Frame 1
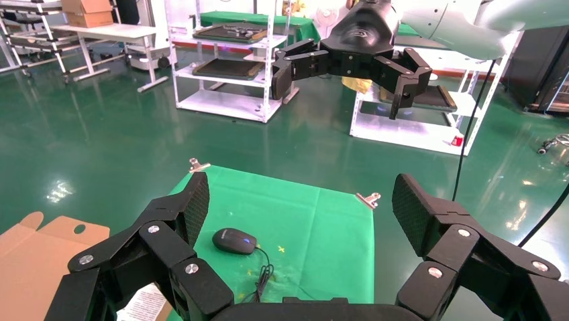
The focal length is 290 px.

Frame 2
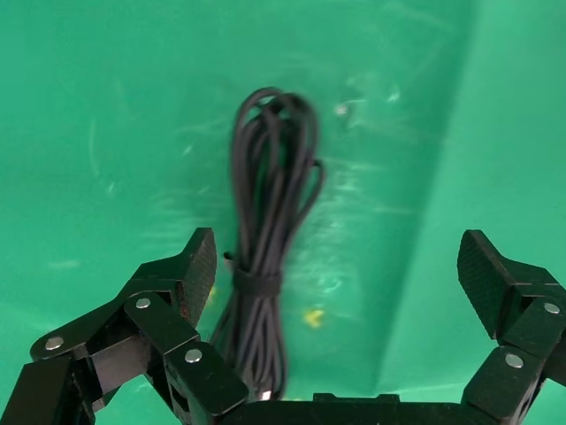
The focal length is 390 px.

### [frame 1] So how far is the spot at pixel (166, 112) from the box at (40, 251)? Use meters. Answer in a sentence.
They're about 2.56 meters apart.

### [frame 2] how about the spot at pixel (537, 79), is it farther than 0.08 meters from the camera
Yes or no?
yes

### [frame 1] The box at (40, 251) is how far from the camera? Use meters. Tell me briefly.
Estimated at 0.66 meters.

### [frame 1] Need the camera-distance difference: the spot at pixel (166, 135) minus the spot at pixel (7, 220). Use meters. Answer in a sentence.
The gap is 0.94 meters.

